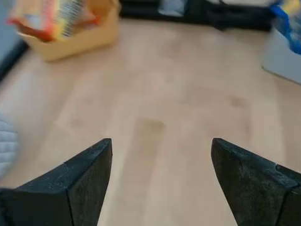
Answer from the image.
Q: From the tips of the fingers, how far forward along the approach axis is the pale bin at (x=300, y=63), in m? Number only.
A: 0.252
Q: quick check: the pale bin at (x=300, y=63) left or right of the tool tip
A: right
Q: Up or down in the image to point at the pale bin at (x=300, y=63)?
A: up
